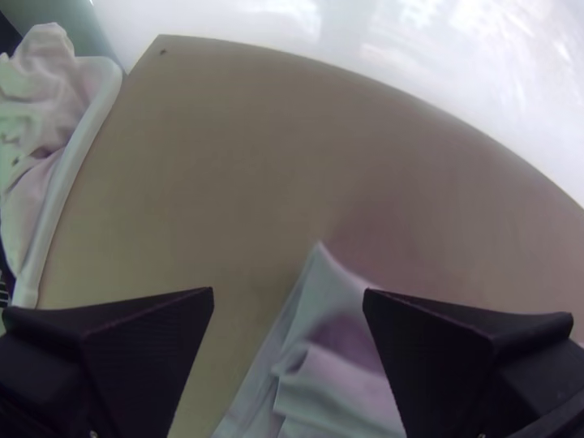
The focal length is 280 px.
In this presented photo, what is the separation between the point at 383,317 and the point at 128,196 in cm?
19.1

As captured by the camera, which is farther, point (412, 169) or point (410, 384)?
point (412, 169)

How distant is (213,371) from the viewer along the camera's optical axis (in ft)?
0.536

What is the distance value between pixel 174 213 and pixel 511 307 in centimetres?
28.8

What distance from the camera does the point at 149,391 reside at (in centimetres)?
6.0

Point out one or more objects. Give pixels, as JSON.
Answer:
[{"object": "shirt", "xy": [339, 324]}]

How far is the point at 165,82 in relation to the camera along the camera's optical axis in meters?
0.210

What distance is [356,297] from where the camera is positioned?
0.579 ft

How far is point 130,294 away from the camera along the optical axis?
0.171 metres

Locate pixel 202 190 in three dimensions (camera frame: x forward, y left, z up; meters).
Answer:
(0.190, 0.063, 0.020)

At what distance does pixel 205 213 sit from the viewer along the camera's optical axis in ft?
0.612

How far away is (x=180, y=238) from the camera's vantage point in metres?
0.182

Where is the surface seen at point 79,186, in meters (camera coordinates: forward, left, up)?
(0.186, 0.180, 0.029)

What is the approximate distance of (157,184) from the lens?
0.622ft

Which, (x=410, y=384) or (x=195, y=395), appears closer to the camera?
(x=410, y=384)

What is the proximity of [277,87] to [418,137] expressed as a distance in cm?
12.3

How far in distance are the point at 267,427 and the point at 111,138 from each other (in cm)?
25.8
